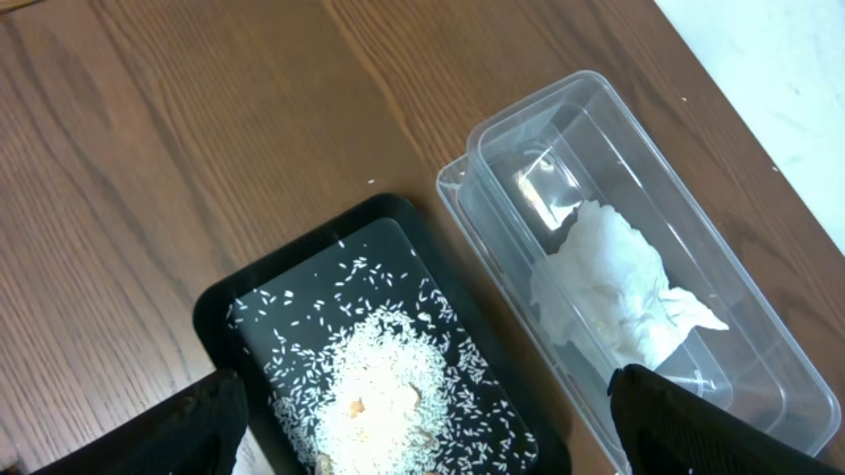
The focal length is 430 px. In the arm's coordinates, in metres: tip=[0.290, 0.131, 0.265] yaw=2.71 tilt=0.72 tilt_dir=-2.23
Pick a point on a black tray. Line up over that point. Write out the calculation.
Black tray: pixel (309, 255)
Going straight down, the gripper lands at: (359, 354)
Error right in the picture: about -0.047 m
Error up in the picture: about 0.083 m
Picture right, in the arm's axes = (cos(yaw), sin(yaw)) = (cos(2.71), sin(2.71)) = (-0.908, 0.418)
Picture up, in the arm's axes = (-sin(yaw), cos(yaw)) = (-0.418, -0.908)
Move = error right * picture right + error up * picture up = -0.047 * (-0.908, 0.418) + 0.083 * (-0.418, -0.908) = (0.008, -0.095) m
New position = tip + move = (0.290, 0.131) + (0.008, -0.095) = (0.298, 0.036) m
Length of the move = sqrt(0.008^2 + (-0.095)^2) = 0.095 m
Lined up to begin with (within 0.02 m)? 0.095 >= 0.02, so no
